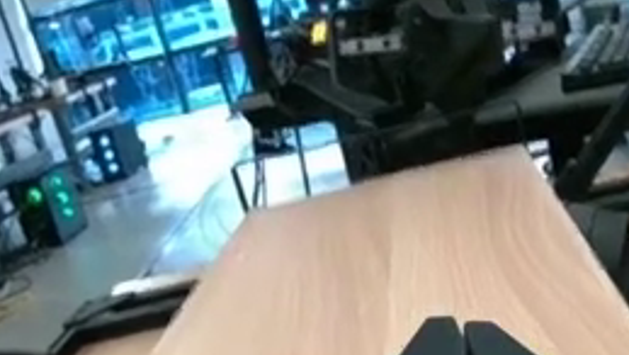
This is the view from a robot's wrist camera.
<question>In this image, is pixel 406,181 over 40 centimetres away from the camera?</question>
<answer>yep</answer>
